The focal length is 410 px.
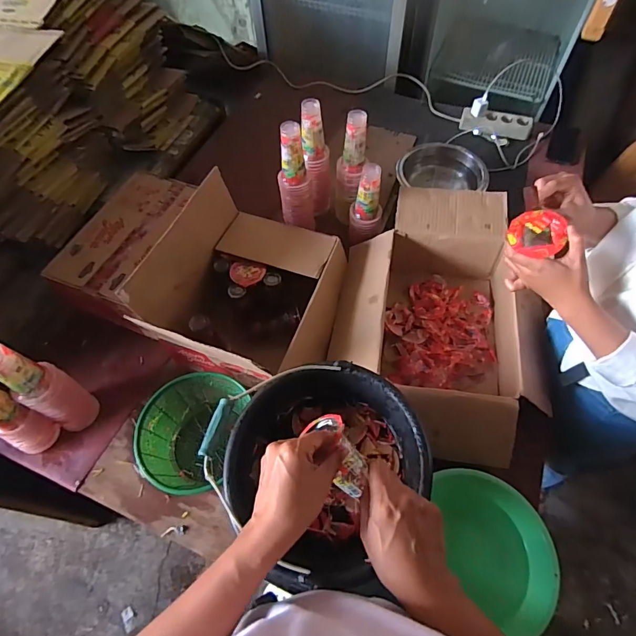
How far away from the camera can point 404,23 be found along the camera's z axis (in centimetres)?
121.5

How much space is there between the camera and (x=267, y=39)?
1405 mm

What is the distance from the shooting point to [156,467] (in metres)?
0.704

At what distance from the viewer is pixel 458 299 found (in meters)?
0.918

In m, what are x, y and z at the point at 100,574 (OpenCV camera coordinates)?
(-0.663, 0.782, 1.254)

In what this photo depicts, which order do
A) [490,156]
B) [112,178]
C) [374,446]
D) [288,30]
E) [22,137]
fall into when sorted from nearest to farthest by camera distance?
[374,446]
[22,137]
[112,178]
[490,156]
[288,30]

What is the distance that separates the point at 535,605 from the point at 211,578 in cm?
49.4

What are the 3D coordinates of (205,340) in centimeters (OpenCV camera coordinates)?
(-22.7, 4.5, 82.8)

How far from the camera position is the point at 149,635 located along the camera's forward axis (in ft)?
1.118

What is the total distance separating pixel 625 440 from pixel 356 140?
75.3cm

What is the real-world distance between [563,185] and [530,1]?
52.10 inches

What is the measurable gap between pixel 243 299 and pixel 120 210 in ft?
1.179

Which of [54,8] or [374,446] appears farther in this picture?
[54,8]

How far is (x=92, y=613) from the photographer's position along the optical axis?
121.0 cm

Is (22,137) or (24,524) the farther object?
(24,524)

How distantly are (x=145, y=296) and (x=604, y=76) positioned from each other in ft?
5.454

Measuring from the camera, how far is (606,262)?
0.626m

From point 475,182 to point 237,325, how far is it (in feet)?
2.304

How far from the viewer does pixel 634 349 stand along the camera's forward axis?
547 mm

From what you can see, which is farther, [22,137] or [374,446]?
[22,137]

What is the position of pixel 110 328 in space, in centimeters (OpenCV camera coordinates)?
(-45.1, 2.2, 89.4)

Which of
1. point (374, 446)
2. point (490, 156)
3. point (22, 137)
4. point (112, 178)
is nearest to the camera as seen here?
point (374, 446)

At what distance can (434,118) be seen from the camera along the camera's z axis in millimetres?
1244
